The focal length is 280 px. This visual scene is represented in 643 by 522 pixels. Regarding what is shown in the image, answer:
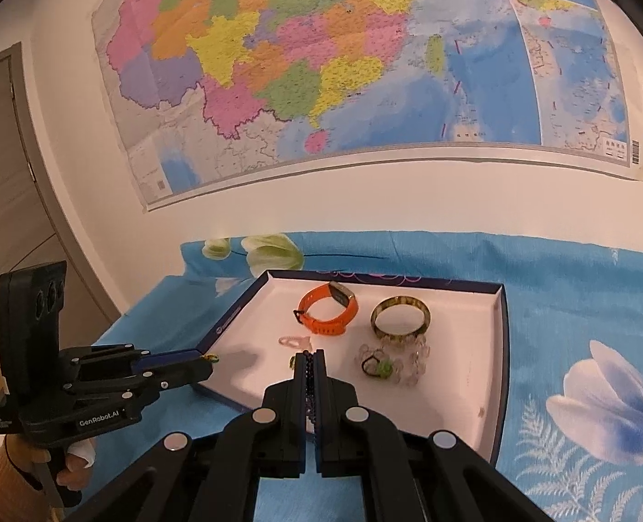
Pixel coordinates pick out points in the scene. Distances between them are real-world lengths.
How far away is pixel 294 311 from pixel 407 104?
268 mm

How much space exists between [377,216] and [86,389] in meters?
0.361

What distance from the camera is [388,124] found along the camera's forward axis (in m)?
0.295

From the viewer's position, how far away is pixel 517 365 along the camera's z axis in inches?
7.51

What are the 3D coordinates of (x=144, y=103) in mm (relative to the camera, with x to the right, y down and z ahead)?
(-346, -332, 420)

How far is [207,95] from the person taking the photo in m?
0.364

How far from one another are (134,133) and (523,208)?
0.721 metres

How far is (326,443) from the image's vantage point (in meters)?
0.065

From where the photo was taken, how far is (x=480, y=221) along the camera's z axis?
303mm

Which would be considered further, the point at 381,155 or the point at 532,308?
the point at 381,155

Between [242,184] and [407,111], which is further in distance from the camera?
[242,184]

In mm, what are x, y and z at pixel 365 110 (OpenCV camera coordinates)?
(53, -179, 296)

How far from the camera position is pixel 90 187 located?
0.725 meters

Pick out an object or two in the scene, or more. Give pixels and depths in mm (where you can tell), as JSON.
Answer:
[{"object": "bracelet", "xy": [310, 387]}, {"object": "large map", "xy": [328, 75], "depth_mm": 286}]

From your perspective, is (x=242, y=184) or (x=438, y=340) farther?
(x=242, y=184)

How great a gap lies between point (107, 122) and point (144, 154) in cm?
19.8

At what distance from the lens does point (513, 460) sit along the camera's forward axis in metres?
0.126

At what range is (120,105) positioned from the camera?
1.471 ft
